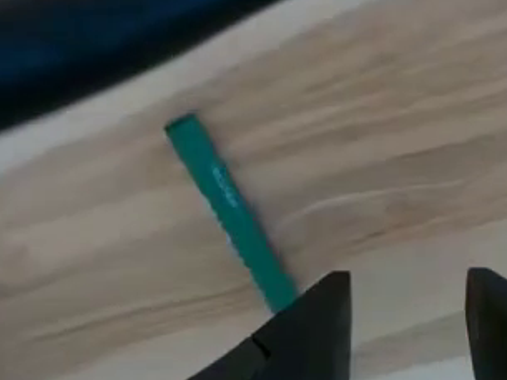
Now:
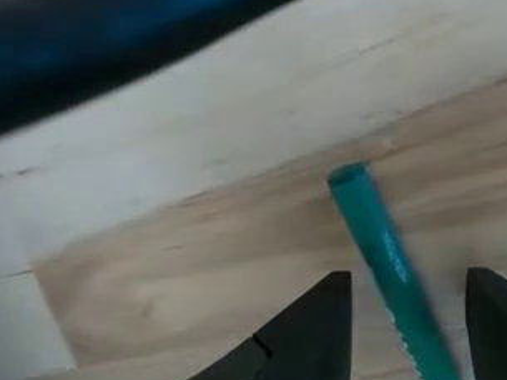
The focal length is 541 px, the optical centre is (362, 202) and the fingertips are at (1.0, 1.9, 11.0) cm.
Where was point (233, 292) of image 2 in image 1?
[98, 230]
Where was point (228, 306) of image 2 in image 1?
[96, 243]
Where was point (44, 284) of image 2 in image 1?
out of view
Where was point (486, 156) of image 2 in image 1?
[295, 101]
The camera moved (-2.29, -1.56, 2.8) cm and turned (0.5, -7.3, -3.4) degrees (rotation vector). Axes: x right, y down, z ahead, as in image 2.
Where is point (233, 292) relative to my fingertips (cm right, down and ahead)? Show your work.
In image 1: (98, 230)
Lens distortion: small
Without the rotation = (98, 230) rotated by (-0.5, 7.3, 3.4) degrees = (177, 220)
Shift in y = 220 - 292 = -72 px
Pixels from centre = 220 - 202 = 18 px
Depth = (focal length * move down - pixels from centre * move ahead) / shift = (541 * (-1.56) - 18 * 2.8) / (-72) = (-843.96 - 50.4) / (-72) = -894.36 / (-72) = 12.4 cm
Right of the camera = (x - centre x) * depth / focal length = (233 - 362) * 12.4 / 541 = -3.0 cm
Down from the camera = (y - centre y) * depth / focal length = (292 - 202) * 12.4 / 541 = 2.1 cm
From the fingertips = (right, down, depth) - fingertips = (-3.0, 2.1, 12.4) - (1.0, 1.9, 11.0) = (-4.0, 0.2, 1.4) cm
Between the fingers? maybe
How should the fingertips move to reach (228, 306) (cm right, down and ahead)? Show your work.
In image 1: (96, 243)
Lens distortion: small
Without the rotation = (96, 243) rotated by (-0.5, 7.3, 3.4) degrees = (175, 232)
Shift in y = 232 - 306 = -74 px
Pixels from centre = 232 - 202 = 30 px
Depth = (focal length * move down - pixels from centre * move ahead) / shift = (541 * (-1.56) - 30 * 2.8) / (-74) = (-843.96 - 84) / (-74) = -927.96 / (-74) = 12.5 cm
Right of the camera = (x - centre x) * depth / focal length = (228 - 362) * 12.5 / 541 = -3.1 cm
Down from the camera = (y - centre y) * depth / focal length = (306 - 202) * 12.5 / 541 = 2.4 cm
From the fingertips = (right, down, depth) - fingertips = (-3.1, 2.4, 12.5) - (1.0, 1.9, 11.0) = (-4.1, 0.5, 1.5) cm
Between the fingers? maybe
